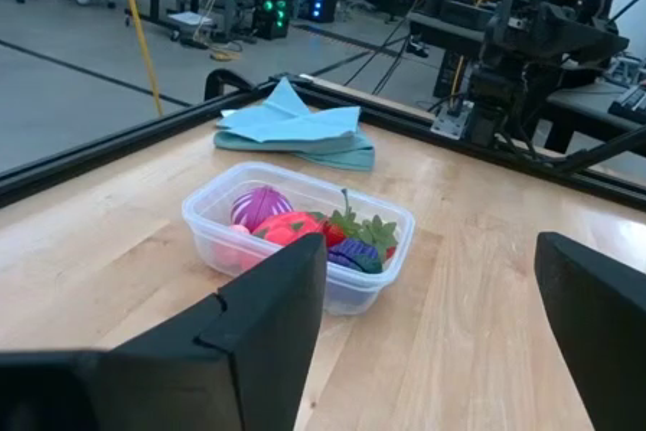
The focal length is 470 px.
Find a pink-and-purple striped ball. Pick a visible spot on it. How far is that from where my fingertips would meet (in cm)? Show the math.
Where the fingertips would meet: pixel (436, 257), depth: about 11.0 cm
Pink-and-purple striped ball: pixel (263, 202), depth: about 40.3 cm
Ahead = object depth - fingertip depth = 40.3 - 11.0 = 29.3 cm
Right of the fingertips: about -12.2 cm
Down from the fingertips: about 0.4 cm
Straight-line distance = sqrt(ahead^2 + right^2 + down^2) = sqrt(29.3^2 + (-12.2)^2 + 0.4^2) = 31.7 cm
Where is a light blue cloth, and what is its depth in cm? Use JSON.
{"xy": [271, 127], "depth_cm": 61.9}
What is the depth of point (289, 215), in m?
0.380
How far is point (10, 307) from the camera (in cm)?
29.6
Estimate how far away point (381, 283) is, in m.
0.334
